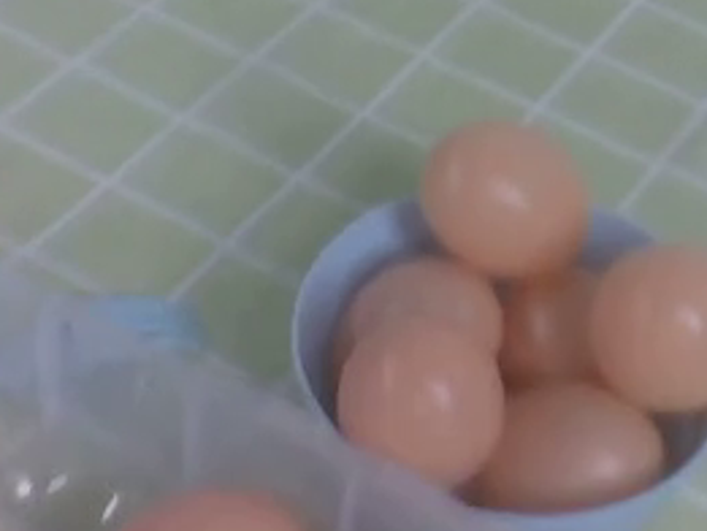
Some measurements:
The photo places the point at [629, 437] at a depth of 16.8 inches.
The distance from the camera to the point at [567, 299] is 17.8 inches.
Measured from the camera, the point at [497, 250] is 17.4 inches away.
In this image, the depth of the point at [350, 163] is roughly 21.8 inches.
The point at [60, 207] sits 21.1 inches from the camera.
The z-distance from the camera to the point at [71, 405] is 18.7 inches.
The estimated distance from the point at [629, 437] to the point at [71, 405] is 6.3 inches.
